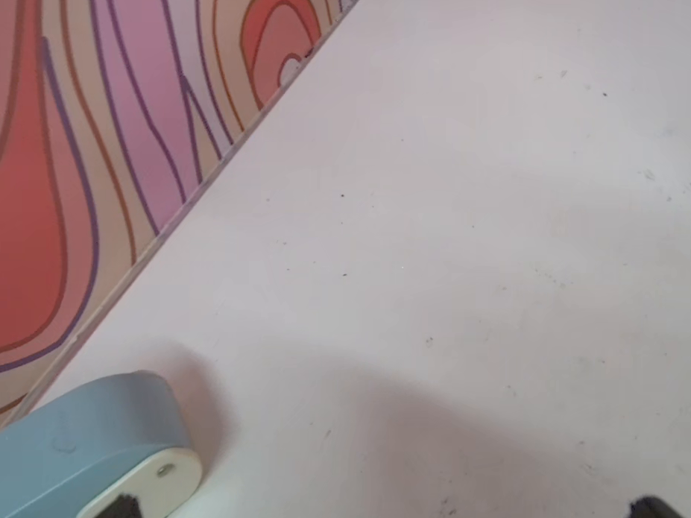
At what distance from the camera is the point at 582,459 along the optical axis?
172 millimetres

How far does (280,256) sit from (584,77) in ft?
0.640

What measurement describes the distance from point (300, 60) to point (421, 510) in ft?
1.201

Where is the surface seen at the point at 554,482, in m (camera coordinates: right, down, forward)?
(0.073, 0.072, 0.170)

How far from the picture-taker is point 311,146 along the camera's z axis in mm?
302

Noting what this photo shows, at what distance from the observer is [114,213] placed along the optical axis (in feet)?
1.087

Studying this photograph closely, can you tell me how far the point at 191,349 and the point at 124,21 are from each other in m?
0.190

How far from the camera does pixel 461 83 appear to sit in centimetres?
29.8

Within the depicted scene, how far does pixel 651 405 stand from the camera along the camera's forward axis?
174 mm

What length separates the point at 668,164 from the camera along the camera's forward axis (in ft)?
0.748

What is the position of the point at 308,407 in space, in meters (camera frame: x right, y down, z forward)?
(-0.014, 0.057, 0.211)

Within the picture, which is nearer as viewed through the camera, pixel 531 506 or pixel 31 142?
pixel 531 506

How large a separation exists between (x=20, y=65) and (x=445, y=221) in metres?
0.228

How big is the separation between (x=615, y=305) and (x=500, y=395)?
6.0cm

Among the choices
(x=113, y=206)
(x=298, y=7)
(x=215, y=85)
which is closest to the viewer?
(x=113, y=206)

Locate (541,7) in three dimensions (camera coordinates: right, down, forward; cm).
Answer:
(13.2, -15.8, 32.1)

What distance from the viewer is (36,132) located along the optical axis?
0.281m

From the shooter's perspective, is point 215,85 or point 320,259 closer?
point 320,259

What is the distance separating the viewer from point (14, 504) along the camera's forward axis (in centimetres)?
16.4

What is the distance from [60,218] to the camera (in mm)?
303

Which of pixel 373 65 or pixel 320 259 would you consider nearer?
pixel 320 259

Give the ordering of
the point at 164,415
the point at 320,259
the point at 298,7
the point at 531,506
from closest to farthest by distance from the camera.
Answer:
the point at 531,506
the point at 164,415
the point at 320,259
the point at 298,7

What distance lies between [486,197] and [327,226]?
0.270 ft
